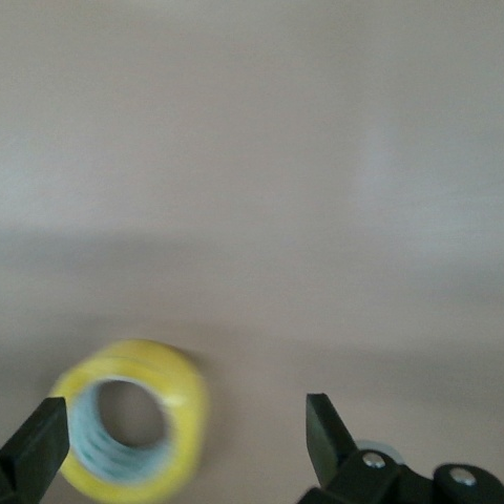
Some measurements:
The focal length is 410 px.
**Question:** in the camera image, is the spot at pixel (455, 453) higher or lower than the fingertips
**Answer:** lower

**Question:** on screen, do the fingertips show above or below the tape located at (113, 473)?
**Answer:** above

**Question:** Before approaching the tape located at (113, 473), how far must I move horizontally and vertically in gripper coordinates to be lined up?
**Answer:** 6.1 cm to the left / 11.2 cm down

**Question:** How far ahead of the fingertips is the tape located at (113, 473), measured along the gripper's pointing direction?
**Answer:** 11.5 cm

